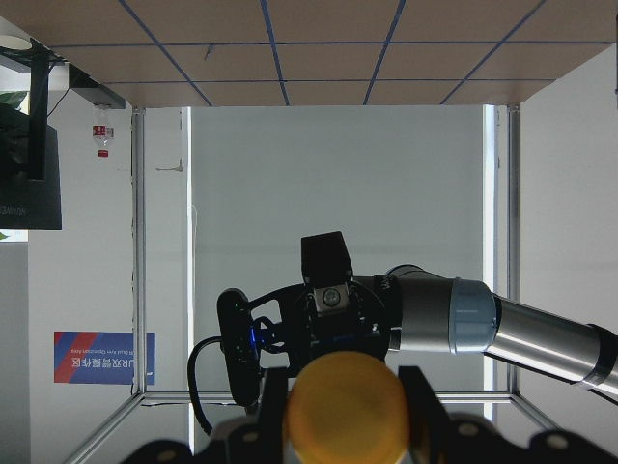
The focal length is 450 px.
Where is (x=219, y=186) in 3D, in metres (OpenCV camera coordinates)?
(-0.521, -0.262, 2.564)

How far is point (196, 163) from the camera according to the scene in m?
2.568

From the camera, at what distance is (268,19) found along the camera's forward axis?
83.2cm

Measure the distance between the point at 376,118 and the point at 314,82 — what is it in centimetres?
136.3

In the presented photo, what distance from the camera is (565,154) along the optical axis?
2.354 m

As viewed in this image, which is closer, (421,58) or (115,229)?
(421,58)

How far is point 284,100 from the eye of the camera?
52.99 inches

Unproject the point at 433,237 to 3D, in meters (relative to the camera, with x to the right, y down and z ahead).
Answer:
(0.678, 0.029, 2.498)

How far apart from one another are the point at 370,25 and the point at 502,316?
604 mm

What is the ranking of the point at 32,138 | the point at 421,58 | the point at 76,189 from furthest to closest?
the point at 76,189, the point at 32,138, the point at 421,58

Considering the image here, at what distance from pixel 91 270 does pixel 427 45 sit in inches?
87.77

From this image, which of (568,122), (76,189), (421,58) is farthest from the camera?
(76,189)

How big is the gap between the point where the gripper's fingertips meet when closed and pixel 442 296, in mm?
302

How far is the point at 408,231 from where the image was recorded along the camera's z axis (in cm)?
250.6

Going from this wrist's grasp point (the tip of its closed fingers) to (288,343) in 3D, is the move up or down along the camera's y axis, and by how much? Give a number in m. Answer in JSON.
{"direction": "down", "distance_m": 0.024}

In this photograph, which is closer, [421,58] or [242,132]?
[421,58]

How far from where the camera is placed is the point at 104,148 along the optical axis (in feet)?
4.636

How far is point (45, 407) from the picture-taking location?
2551mm

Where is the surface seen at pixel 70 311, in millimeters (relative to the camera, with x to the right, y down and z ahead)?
(-1357, 449, 2524)

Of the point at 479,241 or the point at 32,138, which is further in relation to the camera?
the point at 479,241

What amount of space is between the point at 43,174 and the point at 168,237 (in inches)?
56.50

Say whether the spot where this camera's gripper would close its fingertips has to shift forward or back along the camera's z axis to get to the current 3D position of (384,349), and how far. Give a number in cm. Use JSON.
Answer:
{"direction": "forward", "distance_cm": 15.1}

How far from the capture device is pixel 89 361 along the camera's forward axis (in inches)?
99.63

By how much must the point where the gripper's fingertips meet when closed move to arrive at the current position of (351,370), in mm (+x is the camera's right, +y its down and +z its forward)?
(1, -13, -16)

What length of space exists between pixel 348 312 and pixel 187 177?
7.967 feet

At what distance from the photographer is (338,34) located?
0.898 meters

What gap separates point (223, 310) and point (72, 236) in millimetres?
2507
